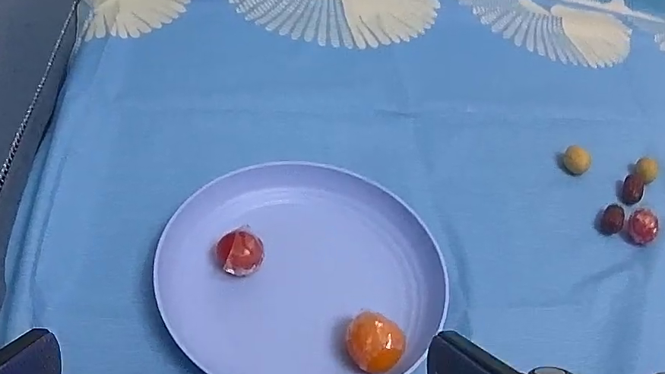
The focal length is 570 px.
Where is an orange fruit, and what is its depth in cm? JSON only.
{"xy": [376, 343], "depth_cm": 33.4}
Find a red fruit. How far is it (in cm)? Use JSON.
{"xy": [241, 251], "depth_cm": 38.4}
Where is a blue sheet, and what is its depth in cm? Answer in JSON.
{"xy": [456, 117], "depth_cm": 52.5}
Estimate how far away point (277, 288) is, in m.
0.388
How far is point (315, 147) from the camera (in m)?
0.496
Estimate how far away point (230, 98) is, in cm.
53.8
